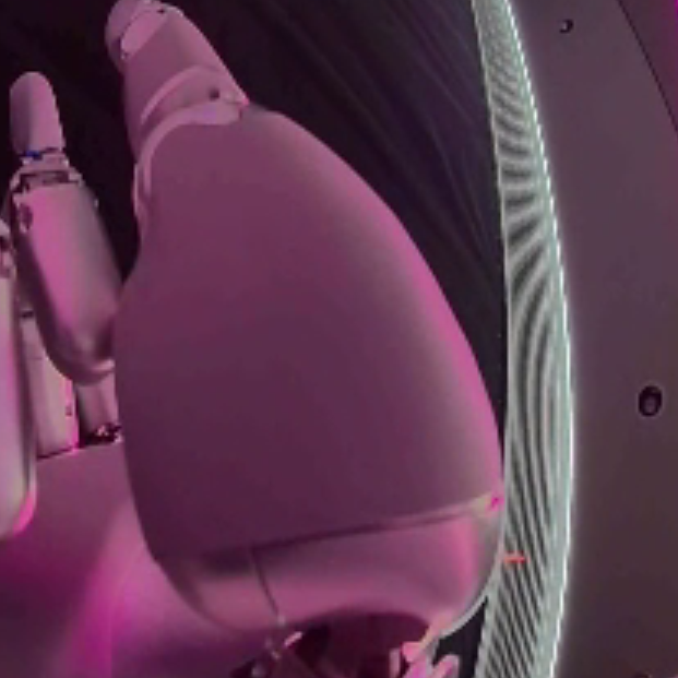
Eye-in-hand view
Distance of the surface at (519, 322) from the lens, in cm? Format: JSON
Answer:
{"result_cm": 151.4}
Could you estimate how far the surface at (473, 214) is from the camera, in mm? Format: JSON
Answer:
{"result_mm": 1518}
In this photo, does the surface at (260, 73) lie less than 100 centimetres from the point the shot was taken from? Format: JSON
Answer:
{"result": true}
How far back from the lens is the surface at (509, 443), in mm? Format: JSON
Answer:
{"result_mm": 1333}
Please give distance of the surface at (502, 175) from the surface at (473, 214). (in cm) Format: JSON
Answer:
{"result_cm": 37.9}
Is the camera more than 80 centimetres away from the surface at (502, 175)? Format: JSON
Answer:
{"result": true}
